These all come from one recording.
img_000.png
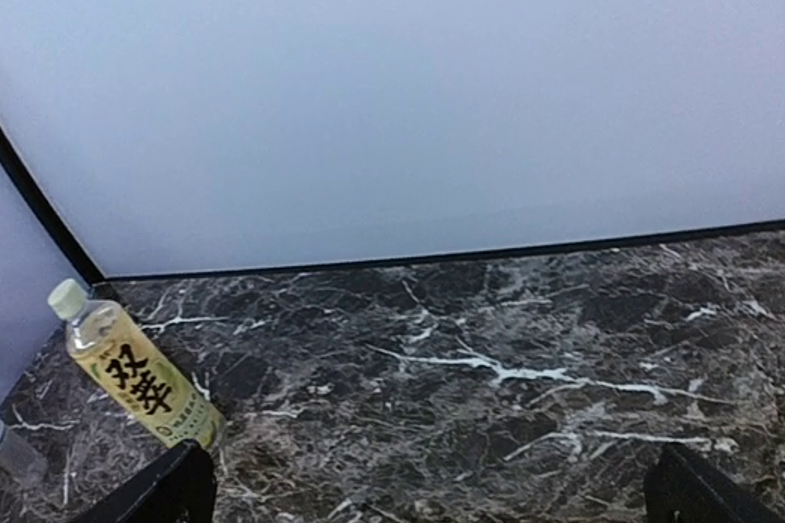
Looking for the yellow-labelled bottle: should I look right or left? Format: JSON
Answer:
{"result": "left"}
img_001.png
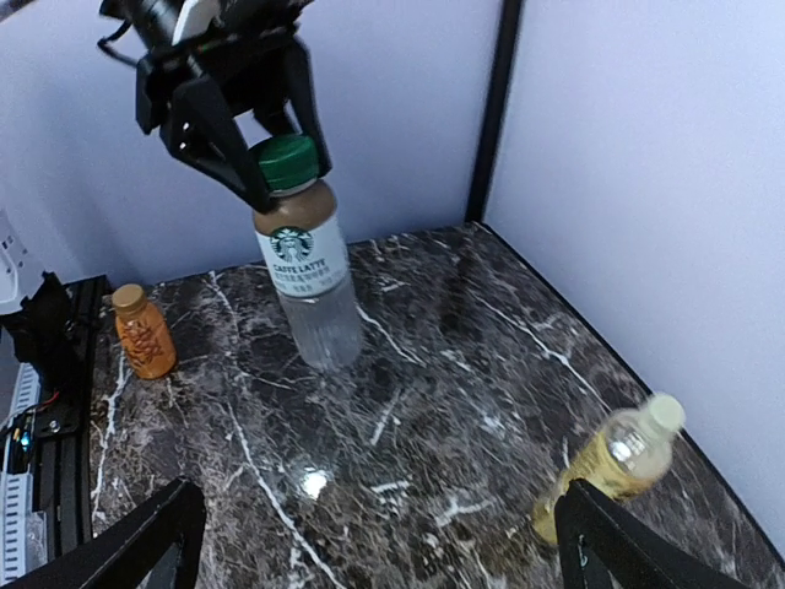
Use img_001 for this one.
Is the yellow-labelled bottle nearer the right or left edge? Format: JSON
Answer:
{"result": "right"}
